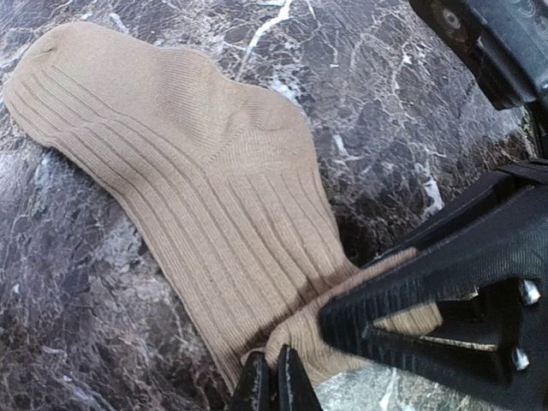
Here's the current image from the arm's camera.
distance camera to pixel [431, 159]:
13.7 centimeters.
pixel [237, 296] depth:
10.2 centimeters.
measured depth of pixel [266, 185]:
11.6 centimeters.
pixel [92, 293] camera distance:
9.9 centimeters.
